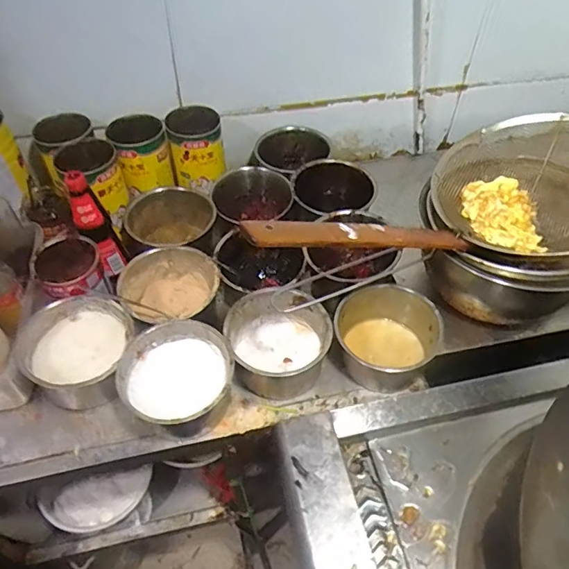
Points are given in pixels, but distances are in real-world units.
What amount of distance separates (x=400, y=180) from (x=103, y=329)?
72.4cm

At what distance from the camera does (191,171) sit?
3.058 feet

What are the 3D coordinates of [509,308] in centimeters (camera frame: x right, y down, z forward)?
(33.6, 3.6, 74.5)

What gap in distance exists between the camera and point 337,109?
106.4 centimetres

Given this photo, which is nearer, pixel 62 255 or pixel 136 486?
pixel 62 255

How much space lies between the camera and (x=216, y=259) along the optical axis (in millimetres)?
826

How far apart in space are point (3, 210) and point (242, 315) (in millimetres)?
407

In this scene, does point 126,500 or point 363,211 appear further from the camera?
point 126,500

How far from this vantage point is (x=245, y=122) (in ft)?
3.407

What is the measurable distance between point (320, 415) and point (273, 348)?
134 mm

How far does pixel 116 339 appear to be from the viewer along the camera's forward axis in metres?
0.761

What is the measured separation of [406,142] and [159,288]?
0.674 m

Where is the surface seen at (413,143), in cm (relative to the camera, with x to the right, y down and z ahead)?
(30.1, -32.8, 116.8)

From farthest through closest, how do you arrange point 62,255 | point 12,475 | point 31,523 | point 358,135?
point 358,135
point 31,523
point 62,255
point 12,475

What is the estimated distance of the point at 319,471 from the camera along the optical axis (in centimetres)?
67.2

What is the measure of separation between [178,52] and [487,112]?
71.8 cm

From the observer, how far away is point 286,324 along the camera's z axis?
824 millimetres

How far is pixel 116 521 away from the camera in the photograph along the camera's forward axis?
978mm

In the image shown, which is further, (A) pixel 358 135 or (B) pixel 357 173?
(A) pixel 358 135

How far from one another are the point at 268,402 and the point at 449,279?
33.4 cm

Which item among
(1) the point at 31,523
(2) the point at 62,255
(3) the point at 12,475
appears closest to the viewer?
(3) the point at 12,475

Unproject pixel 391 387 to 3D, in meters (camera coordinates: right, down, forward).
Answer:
(0.160, 0.155, 0.752)

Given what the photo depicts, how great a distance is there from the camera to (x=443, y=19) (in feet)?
3.209
